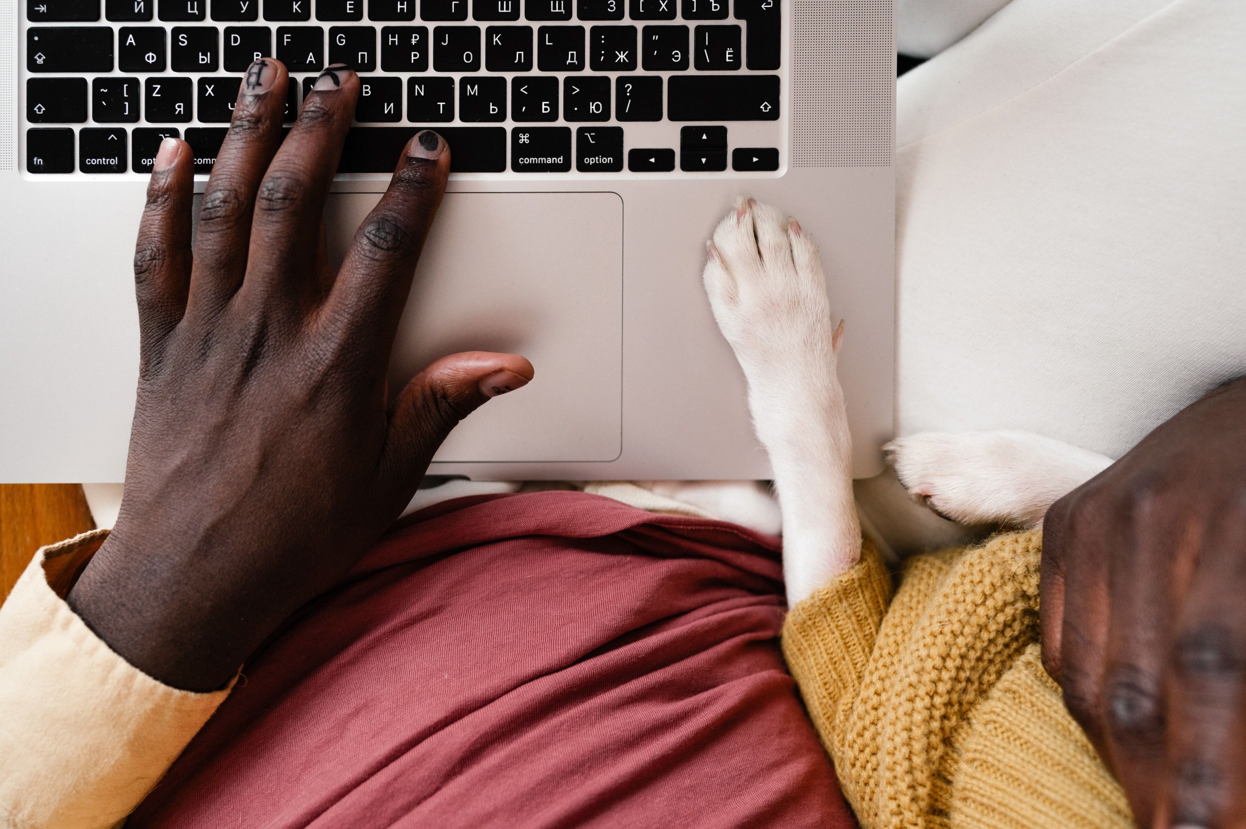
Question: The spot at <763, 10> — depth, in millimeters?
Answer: It's roughly 346mm from the lens.

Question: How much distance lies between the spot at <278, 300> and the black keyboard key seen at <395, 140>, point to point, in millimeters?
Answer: The distance is about 71mm.

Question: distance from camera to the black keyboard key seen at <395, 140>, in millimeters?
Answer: Looks like 347mm.

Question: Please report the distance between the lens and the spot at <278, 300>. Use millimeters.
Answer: Its depth is about 334mm.

